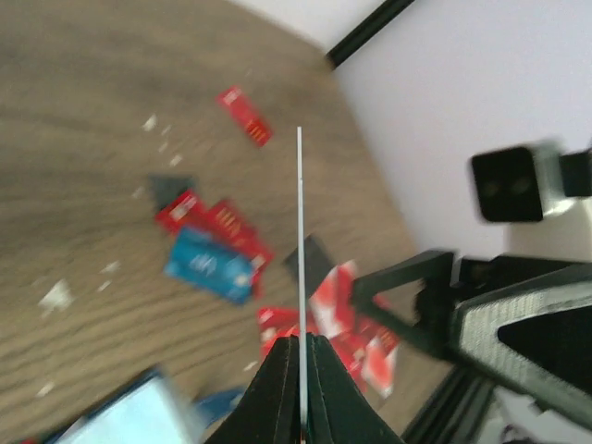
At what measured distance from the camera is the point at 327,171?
23.06 inches

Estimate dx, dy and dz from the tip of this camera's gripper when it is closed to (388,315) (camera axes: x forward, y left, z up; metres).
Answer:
(0.094, -0.045, -0.013)

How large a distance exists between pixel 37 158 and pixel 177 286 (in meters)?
0.145

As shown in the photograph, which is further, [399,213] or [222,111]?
[399,213]

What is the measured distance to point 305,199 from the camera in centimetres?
50.7

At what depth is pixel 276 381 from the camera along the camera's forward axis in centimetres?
6.8

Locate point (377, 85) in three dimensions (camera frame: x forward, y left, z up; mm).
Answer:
(802, -173, 310)

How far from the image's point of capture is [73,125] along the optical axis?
30.4 centimetres

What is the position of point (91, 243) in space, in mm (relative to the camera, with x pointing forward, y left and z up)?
(274, 159, -14)

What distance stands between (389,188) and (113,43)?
587 mm

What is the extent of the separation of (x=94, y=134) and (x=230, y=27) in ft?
1.132

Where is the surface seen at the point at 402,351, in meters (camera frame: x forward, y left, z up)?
(0.522, -0.149, -0.182)

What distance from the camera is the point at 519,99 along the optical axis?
0.639 m

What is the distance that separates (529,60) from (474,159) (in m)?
0.580

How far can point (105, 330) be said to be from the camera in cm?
25.6

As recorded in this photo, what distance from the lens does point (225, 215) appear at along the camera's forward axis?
1.260 feet

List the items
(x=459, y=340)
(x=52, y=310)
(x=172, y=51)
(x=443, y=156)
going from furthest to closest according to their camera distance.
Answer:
(x=443, y=156), (x=172, y=51), (x=52, y=310), (x=459, y=340)

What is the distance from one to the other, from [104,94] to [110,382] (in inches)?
10.09

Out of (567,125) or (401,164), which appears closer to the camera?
(567,125)

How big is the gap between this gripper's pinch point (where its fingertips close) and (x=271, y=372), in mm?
25

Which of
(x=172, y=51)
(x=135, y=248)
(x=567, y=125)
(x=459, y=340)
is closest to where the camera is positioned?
(x=459, y=340)

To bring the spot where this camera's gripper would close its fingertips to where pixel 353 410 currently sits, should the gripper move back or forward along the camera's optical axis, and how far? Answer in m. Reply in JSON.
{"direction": "back", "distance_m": 0.038}

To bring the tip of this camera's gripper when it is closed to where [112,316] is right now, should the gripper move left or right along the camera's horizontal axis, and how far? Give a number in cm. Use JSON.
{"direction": "left", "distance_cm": 13.8}

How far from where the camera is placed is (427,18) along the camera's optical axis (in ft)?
2.389

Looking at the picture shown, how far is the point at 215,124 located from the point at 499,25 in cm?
56.6

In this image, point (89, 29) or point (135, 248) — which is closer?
point (135, 248)

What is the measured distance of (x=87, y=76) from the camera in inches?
13.20
